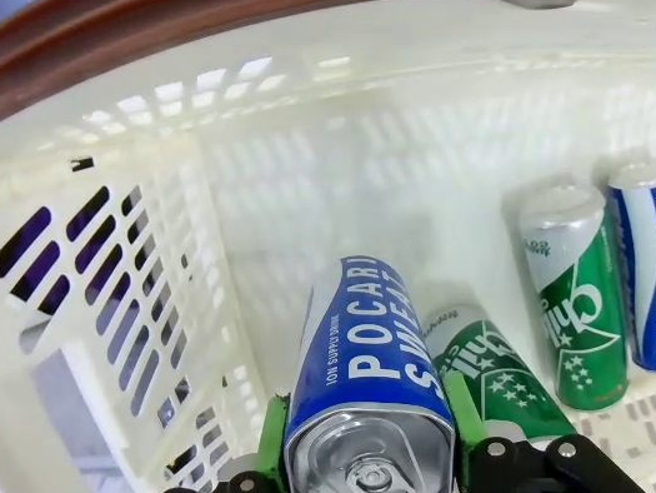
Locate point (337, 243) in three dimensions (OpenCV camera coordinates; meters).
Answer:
(0.006, -0.002, 0.257)

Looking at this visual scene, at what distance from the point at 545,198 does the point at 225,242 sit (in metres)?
0.185

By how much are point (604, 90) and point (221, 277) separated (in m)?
0.256

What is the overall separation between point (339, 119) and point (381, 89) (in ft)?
0.093

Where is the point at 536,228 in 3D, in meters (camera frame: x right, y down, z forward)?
(0.113, -0.011, 0.229)

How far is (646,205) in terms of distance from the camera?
0.730 ft

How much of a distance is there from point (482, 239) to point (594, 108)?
0.110 metres

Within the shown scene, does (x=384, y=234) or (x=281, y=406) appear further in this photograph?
(x=384, y=234)

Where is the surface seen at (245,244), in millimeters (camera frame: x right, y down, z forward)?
(-47, -1, 255)

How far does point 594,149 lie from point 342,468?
0.239m

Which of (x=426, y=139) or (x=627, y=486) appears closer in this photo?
(x=627, y=486)

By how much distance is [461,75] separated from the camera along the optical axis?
0.231m

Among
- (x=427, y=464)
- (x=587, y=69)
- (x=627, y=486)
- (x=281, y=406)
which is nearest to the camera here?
(x=627, y=486)

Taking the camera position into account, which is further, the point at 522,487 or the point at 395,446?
the point at 395,446

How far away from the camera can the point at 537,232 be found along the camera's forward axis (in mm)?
229

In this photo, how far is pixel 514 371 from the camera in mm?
218

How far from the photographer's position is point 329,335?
0.498ft

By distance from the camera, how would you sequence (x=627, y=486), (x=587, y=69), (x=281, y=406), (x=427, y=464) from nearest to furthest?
(x=627, y=486)
(x=427, y=464)
(x=281, y=406)
(x=587, y=69)

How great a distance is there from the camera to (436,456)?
0.109 metres

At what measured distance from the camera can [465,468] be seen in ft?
0.339

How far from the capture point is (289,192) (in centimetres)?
24.9

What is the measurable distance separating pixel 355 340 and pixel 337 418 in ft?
0.118

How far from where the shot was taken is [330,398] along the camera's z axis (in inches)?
4.54
